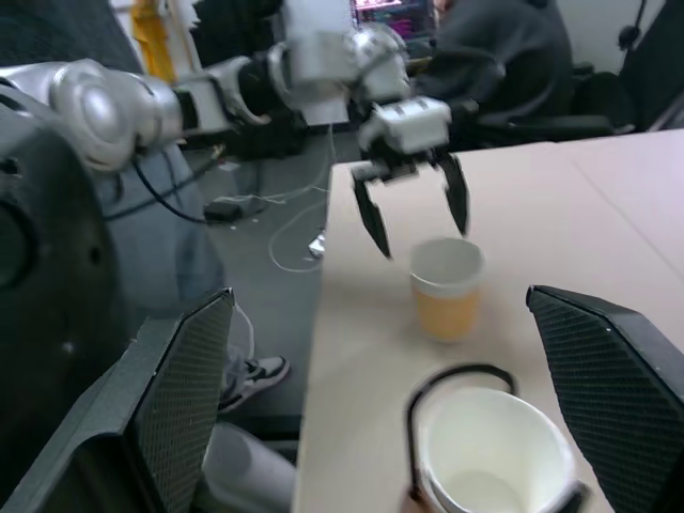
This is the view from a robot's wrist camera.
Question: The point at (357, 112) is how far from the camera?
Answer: around 40 cm

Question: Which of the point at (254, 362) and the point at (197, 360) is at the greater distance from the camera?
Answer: the point at (254, 362)

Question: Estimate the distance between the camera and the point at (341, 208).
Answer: around 63 cm

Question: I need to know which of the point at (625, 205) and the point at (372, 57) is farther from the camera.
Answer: the point at (625, 205)

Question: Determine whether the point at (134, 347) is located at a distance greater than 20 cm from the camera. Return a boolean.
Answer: false

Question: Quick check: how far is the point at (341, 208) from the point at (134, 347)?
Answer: around 57 cm

